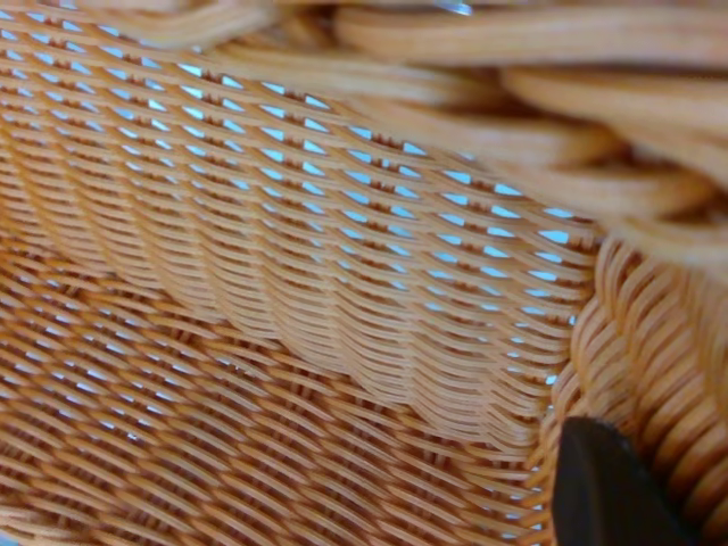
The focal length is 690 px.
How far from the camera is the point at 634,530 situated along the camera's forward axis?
3.48 inches

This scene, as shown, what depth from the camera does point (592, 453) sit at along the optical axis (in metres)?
0.108

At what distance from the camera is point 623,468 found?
0.339 feet
